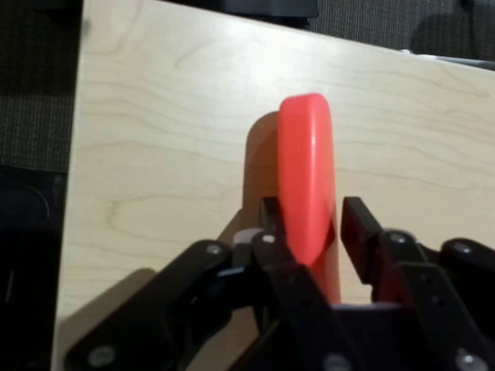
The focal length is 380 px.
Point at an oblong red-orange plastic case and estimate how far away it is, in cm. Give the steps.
Position in the image: (306, 165)
Opposite edges: (279, 200), (334, 197)
Size in pixels = √((334 - 279)² + (200 - 197)²) = 55 px
True size ≈ 2.5 cm
Distance = focal length · true size / size in pixels = 380 · 2.5 / 55 = 17.3 cm
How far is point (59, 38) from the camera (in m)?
0.913
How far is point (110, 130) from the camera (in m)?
0.168
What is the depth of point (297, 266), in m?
0.104
